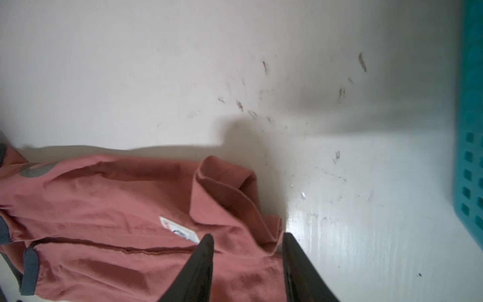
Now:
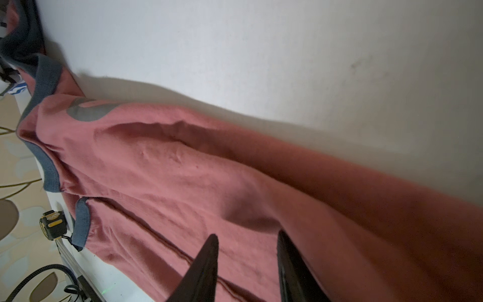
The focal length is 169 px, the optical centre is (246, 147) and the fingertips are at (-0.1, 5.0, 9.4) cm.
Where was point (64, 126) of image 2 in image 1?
[16, 185]
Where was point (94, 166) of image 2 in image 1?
[43, 208]
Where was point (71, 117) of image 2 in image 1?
[23, 177]
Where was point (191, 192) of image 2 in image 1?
[112, 198]
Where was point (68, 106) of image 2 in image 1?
[19, 171]
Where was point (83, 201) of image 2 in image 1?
[31, 248]
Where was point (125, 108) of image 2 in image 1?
[64, 162]
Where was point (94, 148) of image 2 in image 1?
[43, 195]
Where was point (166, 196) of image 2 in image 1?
[98, 209]
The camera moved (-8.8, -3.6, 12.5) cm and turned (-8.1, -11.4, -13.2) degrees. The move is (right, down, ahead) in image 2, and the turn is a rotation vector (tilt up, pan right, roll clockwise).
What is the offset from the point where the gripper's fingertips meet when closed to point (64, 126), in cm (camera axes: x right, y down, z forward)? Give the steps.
Match in image 1: (16, 185)
Lens distortion: small
Without the rotation = (16, 185) rotated by (8.1, 11.4, 13.2) degrees = (93, 116)
Shift in x = 93 − 64 = 29 px
Pixels from centre = 93 − 246 = -153 px
Depth = (focal length × move right − pixels from centre × move ahead) / shift = (169 × (-8.8) − (-153) × 12.5) / 29 = (-1487.2 − (-1912.5)) / 29 = 425.3 / 29 = 14.7 cm
Right of the camera = (x − centre x) × depth / focal length = (64 − 246) × 14.7 / 169 = -15.8 cm
Down from the camera = (y − centre y) × depth / focal length = (126 − 147) × 14.7 / 169 = -1.8 cm
From the fingertips = (right, down, depth) − fingertips = (-15.8, -1.8, 14.7) − (-0.1, 5.0, 9.4) = (-15.7, -6.8, 5.3) cm
Would closing now pinch that exact spot? no
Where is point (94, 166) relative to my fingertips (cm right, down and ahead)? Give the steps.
Match in image 1: (43, 208)
Lens distortion: small, but non-square pixels can throw off triangulation
Depth by eye ≈ 15.6 cm
Right of the camera = (x − centre x) × depth / focal length = (94 − 246) × 15.6 / 169 = -14.0 cm
Down from the camera = (y − centre y) × depth / focal length = (166 − 147) × 15.6 / 169 = 1.8 cm
From the fingertips = (right, down, depth) − fingertips = (-14.0, 1.8, 15.6) − (-0.1, 5.0, 9.4) = (-13.9, -3.2, 6.2) cm
Would closing now pinch that exact spot? no
